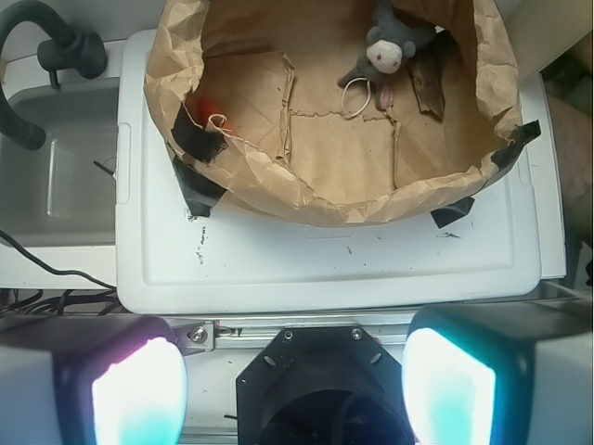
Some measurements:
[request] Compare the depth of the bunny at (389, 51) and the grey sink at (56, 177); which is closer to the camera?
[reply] the bunny
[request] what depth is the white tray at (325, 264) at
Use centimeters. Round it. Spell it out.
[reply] twenty-nine centimetres
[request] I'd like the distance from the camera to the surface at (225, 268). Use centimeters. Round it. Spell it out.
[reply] twenty-nine centimetres
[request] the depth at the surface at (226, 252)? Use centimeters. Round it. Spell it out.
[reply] twenty-nine centimetres
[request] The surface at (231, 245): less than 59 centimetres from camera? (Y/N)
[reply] Y
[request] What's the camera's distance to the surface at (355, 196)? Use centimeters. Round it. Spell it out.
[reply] thirty centimetres
